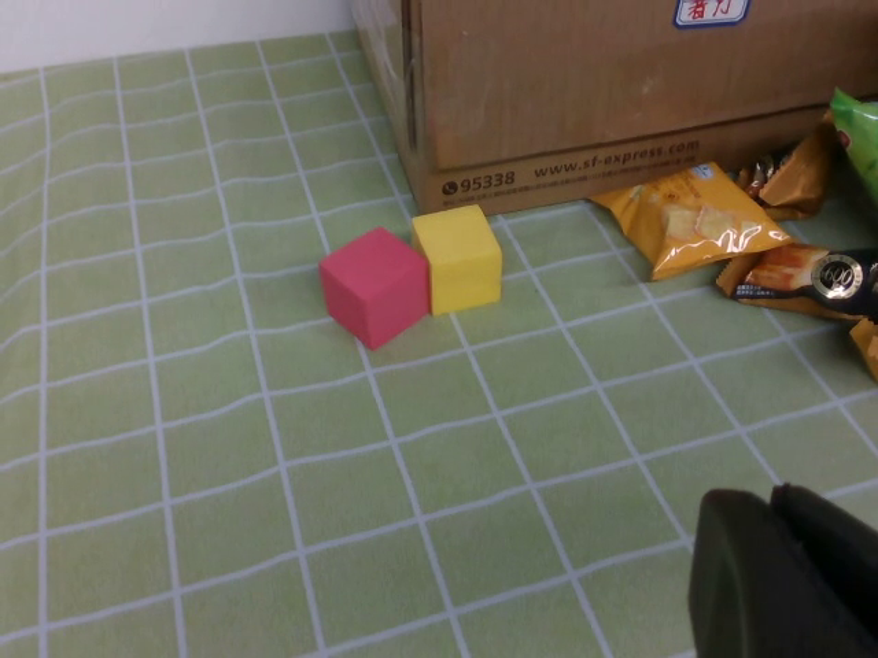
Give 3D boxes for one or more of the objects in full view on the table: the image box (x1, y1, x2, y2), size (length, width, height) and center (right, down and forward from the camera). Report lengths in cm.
red cube: [320, 228, 429, 350]; [4.0, 3.7, 3.8]; [-3.1, -1.7, 40.5] cm
yellow cube: [413, 206, 502, 315]; [3.8, 3.5, 3.8]; [0.8, -3.2, 41.9] cm

